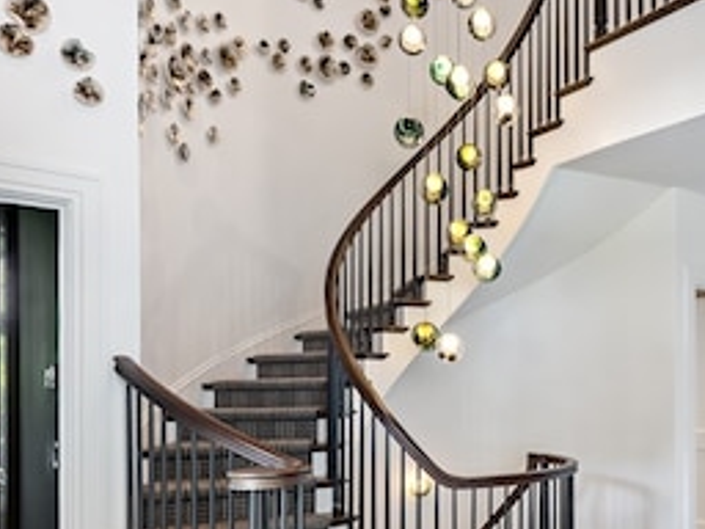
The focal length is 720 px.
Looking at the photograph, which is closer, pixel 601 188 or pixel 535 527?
pixel 535 527

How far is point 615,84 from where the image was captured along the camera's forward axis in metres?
4.08

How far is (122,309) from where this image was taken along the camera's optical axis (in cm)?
322

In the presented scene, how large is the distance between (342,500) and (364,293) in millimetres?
2191

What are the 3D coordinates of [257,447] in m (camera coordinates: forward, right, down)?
(2.63, -0.31, 0.66)

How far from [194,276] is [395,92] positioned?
2.41m

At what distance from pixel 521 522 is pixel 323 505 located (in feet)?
3.85

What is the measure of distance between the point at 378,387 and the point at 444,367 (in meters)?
1.11

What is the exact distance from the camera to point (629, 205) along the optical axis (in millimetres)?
4937

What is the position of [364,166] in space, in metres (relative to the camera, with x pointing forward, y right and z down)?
(6.27, 0.18, -0.76)

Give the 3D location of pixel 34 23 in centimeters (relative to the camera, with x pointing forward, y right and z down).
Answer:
(321, -109, -84)

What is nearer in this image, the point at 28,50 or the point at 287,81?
the point at 28,50

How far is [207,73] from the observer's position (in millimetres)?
5715

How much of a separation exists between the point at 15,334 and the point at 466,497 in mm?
3371

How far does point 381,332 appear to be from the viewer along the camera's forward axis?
5030 mm

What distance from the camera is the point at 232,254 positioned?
221 inches

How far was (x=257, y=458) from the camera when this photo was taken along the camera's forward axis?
2617 mm

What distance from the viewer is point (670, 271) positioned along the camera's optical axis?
4752 mm

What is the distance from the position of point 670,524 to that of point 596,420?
1013 millimetres

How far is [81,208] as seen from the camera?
3.20 m

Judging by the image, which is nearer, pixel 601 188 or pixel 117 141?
pixel 117 141

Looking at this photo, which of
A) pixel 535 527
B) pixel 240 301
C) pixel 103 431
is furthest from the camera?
pixel 240 301

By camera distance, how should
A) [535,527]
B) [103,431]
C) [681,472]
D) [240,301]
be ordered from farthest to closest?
1. [240,301]
2. [681,472]
3. [535,527]
4. [103,431]
